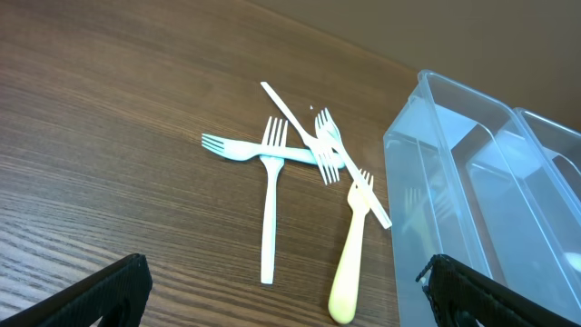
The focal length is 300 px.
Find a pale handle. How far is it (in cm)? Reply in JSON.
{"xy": [346, 282], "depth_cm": 23.8}
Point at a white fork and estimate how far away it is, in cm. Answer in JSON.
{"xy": [273, 140], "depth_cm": 32.5}
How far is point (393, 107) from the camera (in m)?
0.463
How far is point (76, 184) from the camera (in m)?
0.225
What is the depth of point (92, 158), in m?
0.243
